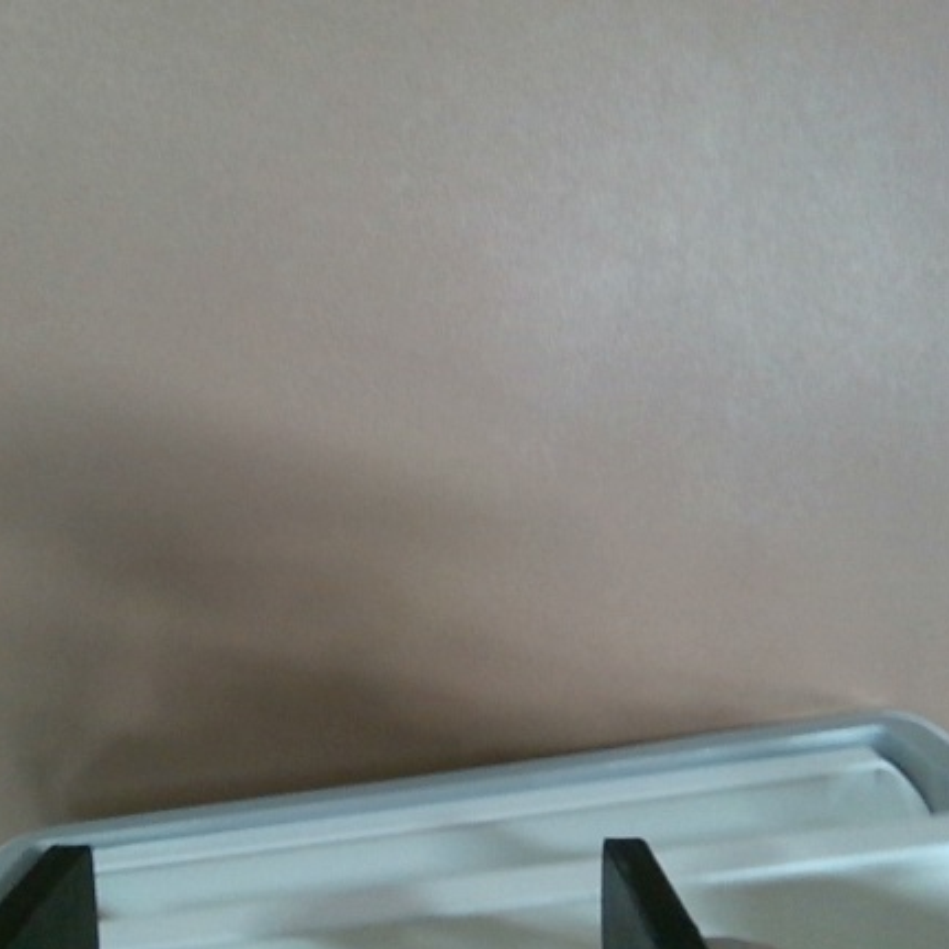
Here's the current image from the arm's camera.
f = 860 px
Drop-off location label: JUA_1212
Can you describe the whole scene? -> A plain brownish-grey surface fills most of the view, with soft shadows on the left and a brighter sheen on the right. Along the bottom is a pale, tray-like object with a raised grey rim and rounded corners. Two dark gripper fingers poke in from the bottom edge.
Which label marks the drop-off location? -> JUA_1212
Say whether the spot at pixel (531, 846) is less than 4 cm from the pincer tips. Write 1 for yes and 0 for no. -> 0
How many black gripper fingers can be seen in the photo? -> Two black gripper fingers can be seen.
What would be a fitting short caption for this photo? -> Gripper above a pale tray-like object
